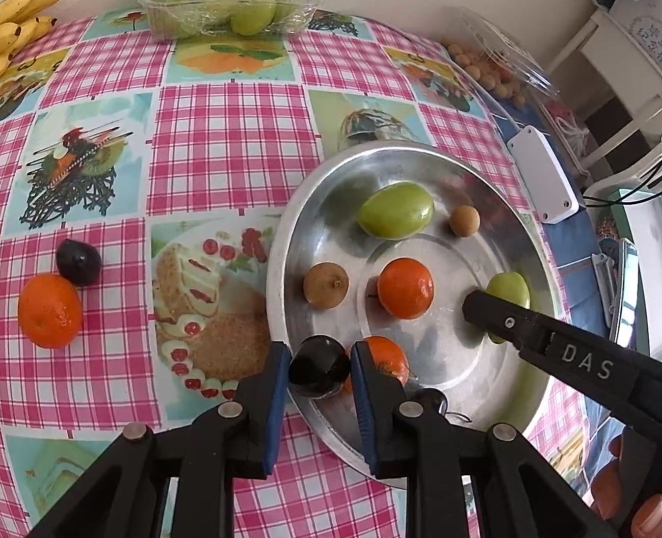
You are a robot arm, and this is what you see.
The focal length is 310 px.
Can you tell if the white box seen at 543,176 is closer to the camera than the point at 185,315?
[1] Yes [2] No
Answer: [2] No
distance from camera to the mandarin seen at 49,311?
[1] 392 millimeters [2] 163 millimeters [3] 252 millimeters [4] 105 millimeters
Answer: [4] 105 millimeters
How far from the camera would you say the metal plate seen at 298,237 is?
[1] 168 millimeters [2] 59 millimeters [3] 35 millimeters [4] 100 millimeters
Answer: [1] 168 millimeters
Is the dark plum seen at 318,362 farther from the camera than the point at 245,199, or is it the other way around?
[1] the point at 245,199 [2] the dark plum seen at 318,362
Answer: [1] the point at 245,199
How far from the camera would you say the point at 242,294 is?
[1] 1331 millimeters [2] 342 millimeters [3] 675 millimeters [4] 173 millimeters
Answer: [4] 173 millimeters
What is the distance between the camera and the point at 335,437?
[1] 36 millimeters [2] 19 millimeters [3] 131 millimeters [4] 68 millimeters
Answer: [3] 131 millimeters
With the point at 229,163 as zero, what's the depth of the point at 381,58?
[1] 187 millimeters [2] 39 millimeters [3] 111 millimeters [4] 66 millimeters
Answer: [3] 111 millimeters
